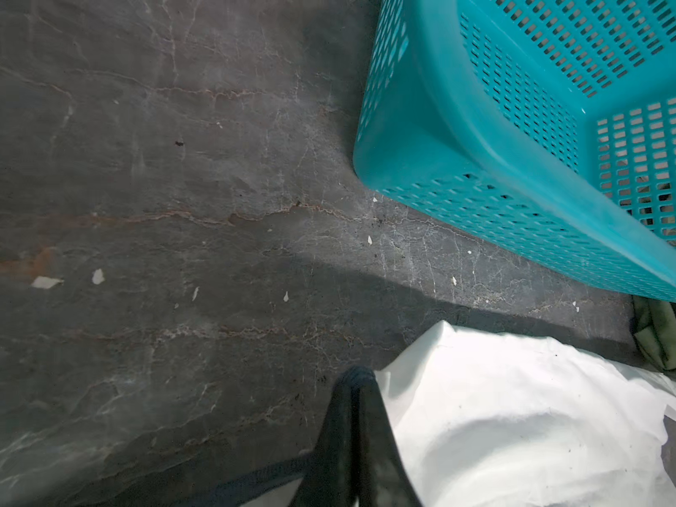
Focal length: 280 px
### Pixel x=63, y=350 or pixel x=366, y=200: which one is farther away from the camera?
pixel x=366, y=200

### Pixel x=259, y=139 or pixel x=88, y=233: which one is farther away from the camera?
pixel x=259, y=139

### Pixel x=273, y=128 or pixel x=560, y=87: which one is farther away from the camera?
pixel x=560, y=87

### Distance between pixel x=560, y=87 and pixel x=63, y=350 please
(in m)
0.421

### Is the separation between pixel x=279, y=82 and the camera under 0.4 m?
Yep

